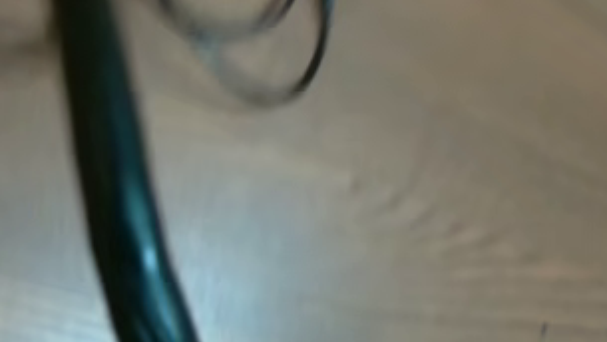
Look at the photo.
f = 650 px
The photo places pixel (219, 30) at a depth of 402 mm.
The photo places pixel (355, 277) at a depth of 413 mm.
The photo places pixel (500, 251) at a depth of 489 mm.
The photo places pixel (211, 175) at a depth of 376 mm.
